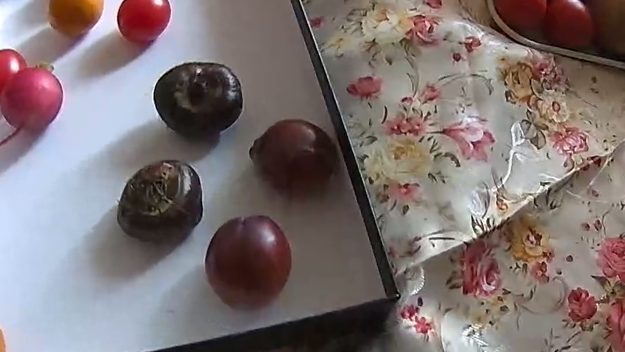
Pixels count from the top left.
direction to move the darker fruit @ (247, 253) to reach the red tomato @ (146, 12), left or right: left
the on-screen vertical direction for getting the darker fruit @ (247, 253) to the red tomato @ (146, 12) is up
